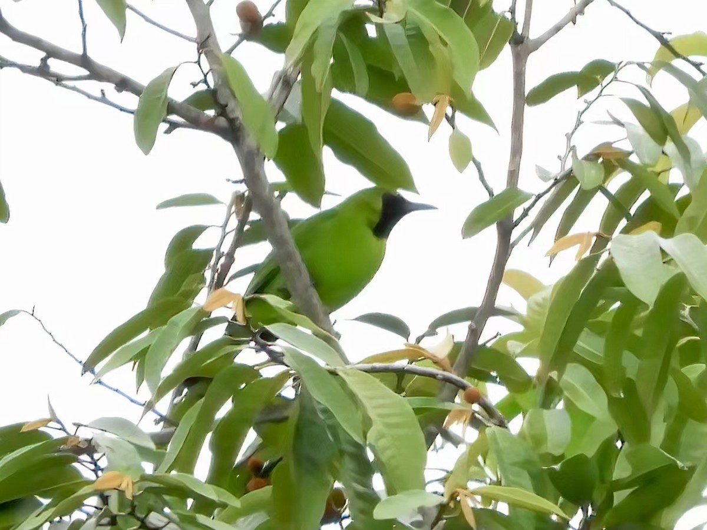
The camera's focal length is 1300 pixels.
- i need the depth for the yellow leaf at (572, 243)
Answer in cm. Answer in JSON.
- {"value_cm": 84}
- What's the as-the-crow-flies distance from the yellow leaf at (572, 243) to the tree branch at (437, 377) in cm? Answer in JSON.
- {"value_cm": 12}
